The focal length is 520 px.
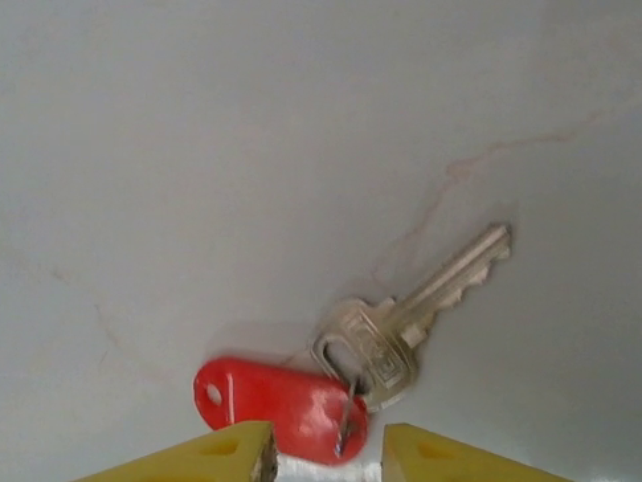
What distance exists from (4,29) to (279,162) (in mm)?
99

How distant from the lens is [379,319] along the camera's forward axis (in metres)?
0.117

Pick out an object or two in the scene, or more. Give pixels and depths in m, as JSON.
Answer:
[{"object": "white marbled table", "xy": [140, 130], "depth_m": 0.139}, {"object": "red oval plastic tag", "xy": [272, 408], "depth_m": 0.127}, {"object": "key", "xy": [420, 310], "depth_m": 0.113}]

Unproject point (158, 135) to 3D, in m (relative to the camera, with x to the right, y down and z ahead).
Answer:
(-0.042, -0.027, 0.137)

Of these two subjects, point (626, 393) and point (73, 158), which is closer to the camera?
point (626, 393)

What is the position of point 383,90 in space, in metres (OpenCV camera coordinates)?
(0.013, -0.032, 0.112)

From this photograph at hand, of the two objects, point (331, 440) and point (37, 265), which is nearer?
point (331, 440)

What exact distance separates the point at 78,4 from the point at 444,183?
11.0cm

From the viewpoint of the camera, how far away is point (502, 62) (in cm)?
10.3

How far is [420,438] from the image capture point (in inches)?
3.22

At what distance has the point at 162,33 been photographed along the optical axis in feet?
0.437

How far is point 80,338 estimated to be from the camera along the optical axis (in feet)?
0.512

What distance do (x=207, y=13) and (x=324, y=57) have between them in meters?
0.034

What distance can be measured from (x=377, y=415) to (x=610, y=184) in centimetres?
7.0

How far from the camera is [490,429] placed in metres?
0.110

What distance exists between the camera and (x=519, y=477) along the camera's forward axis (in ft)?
0.228

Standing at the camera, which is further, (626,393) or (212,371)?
(212,371)

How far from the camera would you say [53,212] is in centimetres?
15.5
